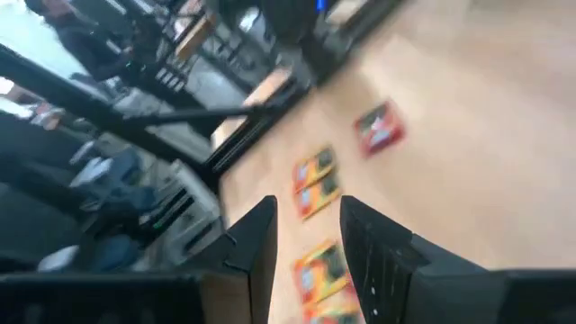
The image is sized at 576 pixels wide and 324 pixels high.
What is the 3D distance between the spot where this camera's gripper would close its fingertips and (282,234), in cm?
37.5

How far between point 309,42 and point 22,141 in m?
2.814

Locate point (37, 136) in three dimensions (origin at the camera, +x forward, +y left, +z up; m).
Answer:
(2.478, 2.144, 0.201)

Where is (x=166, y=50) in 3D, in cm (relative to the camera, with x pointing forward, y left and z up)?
(178.8, 74.9, 67.0)

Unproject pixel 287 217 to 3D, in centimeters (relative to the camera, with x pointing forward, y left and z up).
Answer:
(48.0, 0.1, -9.4)

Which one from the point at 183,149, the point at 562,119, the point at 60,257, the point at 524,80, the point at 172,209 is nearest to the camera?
the point at 562,119

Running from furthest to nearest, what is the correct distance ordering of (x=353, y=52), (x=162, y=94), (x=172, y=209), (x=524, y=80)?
(x=162, y=94)
(x=172, y=209)
(x=353, y=52)
(x=524, y=80)

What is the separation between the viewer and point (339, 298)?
35.5cm

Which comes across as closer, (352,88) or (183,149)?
(352,88)

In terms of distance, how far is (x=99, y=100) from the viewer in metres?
0.517

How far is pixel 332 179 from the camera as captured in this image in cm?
45.4

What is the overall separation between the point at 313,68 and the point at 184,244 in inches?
74.36

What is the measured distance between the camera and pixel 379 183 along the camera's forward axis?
399 millimetres

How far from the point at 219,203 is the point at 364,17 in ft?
1.603

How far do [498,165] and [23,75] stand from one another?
2.222 ft

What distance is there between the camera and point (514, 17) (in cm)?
38.6

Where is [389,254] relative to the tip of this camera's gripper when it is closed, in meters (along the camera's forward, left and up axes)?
(-0.039, -0.014, -0.004)

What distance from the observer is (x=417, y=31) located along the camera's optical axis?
1.619 feet

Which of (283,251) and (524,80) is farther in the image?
(283,251)

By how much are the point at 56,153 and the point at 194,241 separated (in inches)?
57.55

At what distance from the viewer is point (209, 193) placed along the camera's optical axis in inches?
25.43

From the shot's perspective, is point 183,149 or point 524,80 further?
point 183,149

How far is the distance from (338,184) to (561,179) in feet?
0.818

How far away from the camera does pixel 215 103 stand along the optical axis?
2.649 meters

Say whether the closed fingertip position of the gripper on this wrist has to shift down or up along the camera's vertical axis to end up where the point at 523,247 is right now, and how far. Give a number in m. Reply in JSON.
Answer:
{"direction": "down", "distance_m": 0.062}

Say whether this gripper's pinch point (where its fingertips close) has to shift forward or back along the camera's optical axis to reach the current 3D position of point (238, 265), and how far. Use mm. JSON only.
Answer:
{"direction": "back", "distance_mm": 51}

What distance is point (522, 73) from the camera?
0.344 meters
